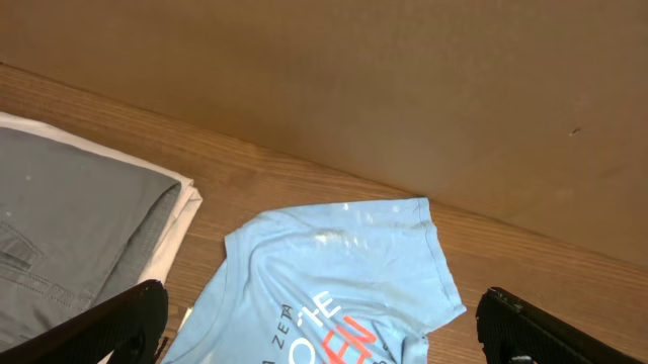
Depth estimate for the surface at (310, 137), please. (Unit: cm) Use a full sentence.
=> Along the camera's viewing axis, the surface at (310, 137) is 46.8 centimetres out.
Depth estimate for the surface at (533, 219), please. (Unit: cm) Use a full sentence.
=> Along the camera's viewing axis, the surface at (533, 219) is 54.9 centimetres out.
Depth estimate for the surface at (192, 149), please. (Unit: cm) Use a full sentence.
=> Along the camera's viewing axis, the surface at (192, 149) is 48.7 centimetres out.
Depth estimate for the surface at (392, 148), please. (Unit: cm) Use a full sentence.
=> Along the camera's viewing axis, the surface at (392, 148) is 45.2 centimetres out.
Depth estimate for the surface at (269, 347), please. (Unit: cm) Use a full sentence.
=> Along the camera's viewing axis, the surface at (269, 347) is 39.6 centimetres out.
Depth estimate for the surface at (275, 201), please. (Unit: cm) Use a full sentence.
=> Along the camera's viewing axis, the surface at (275, 201) is 48.5 centimetres out.
